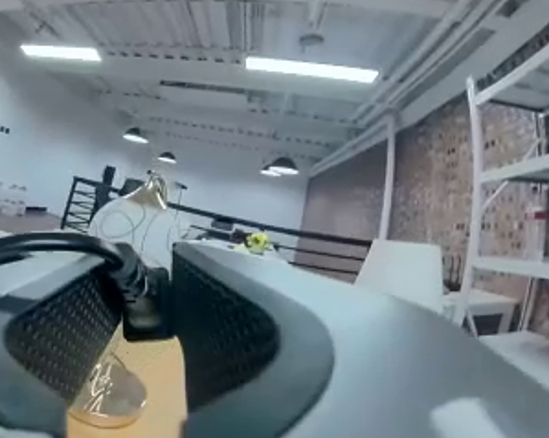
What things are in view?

Gripper fingers, a black cable, a white chair, white shelving, a railing, ceiling lights and a brick wall are in view.

Depth reading at the point located at [142, 301]? Report lengths in m. A rough figure will do. Leave out the unit.

0.1

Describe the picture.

A gripper with dark textured pads is seen up close in a bright, high-ceilinged room with a brick wall, a white chair and shelves.

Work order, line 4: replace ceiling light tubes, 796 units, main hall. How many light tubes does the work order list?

796 units

Depth to pixel [235, 8], please. Report lengths in m. A rough figure will do. Leave out the unit.

2.1

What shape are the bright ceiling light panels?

Long, thin rectangles

